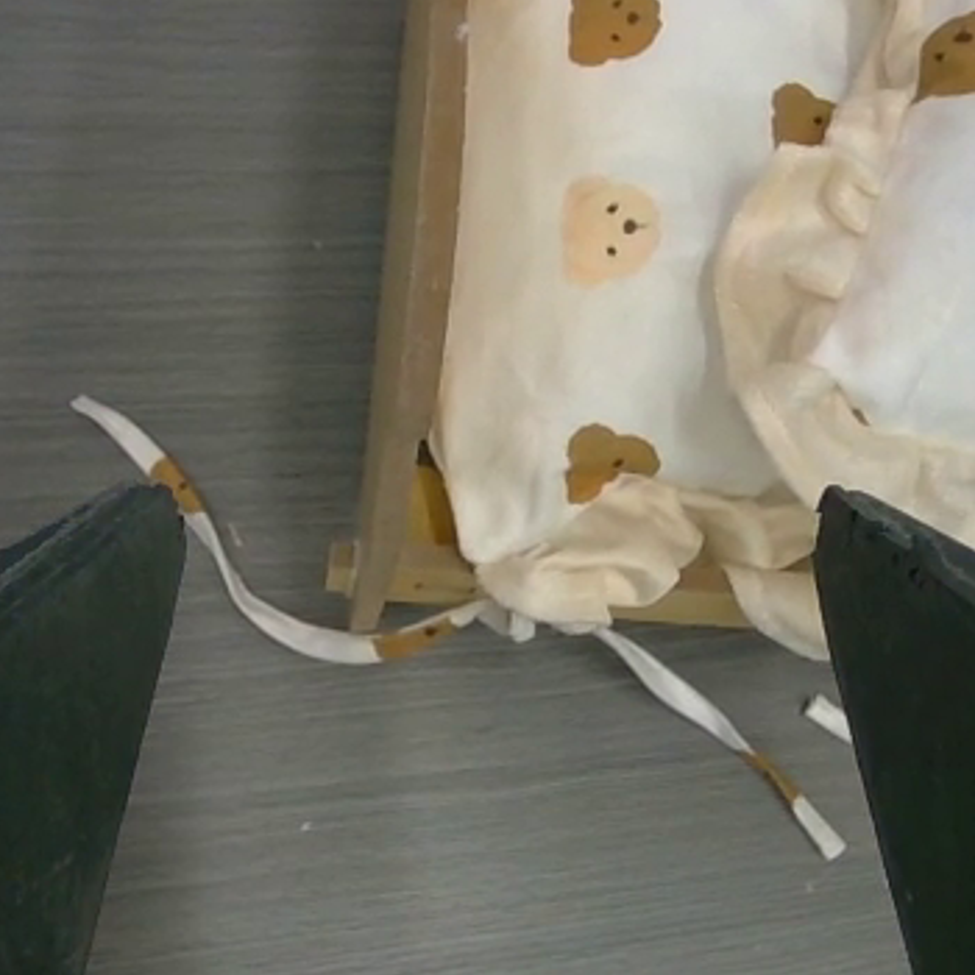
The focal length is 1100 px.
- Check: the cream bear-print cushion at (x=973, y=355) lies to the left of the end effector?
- No
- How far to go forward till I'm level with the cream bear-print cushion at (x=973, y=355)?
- Around 12.1 centimeters to go.
